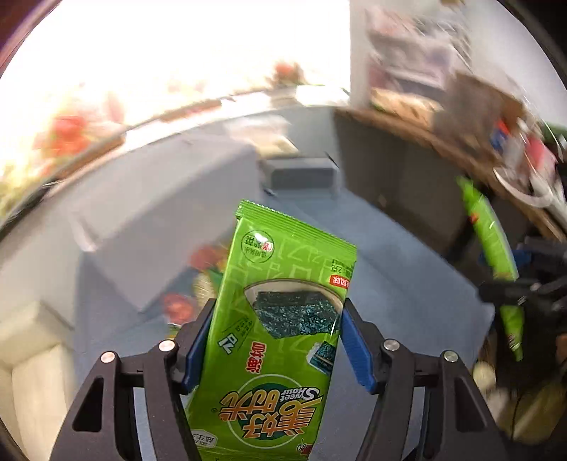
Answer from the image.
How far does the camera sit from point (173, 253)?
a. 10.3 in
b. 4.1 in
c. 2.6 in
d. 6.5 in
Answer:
a
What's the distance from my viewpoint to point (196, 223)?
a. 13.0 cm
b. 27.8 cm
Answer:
b
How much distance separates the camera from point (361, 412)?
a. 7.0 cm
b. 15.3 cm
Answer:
b
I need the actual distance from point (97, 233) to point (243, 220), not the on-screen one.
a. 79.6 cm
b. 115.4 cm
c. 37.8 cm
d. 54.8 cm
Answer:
c
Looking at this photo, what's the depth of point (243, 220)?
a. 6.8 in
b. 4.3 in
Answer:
b
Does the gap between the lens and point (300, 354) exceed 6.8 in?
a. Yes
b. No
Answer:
b
